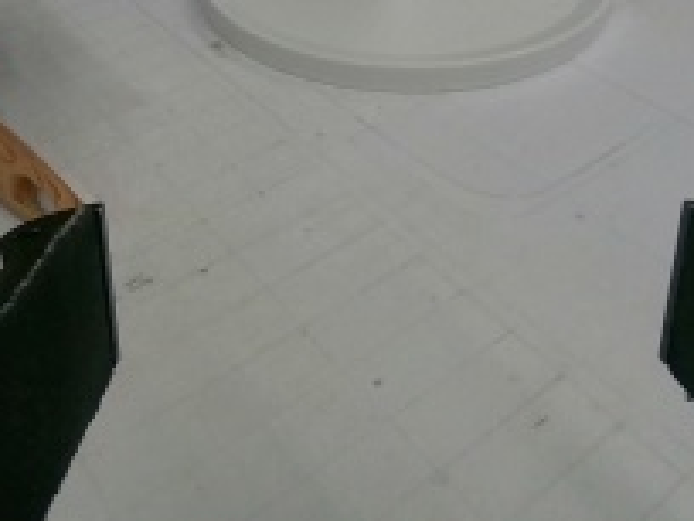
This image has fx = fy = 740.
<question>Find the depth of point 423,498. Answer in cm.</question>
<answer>Estimated at 18 cm.</answer>
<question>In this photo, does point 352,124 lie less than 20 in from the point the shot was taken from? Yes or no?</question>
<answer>Yes</answer>
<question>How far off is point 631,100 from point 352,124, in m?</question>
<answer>Approximately 0.11 m.</answer>
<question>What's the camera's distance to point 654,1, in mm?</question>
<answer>I'd estimate 362 mm.</answer>
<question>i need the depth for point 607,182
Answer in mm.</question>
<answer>Roughly 267 mm from the viewpoint.</answer>
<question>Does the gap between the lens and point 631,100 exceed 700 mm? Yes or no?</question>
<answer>No</answer>
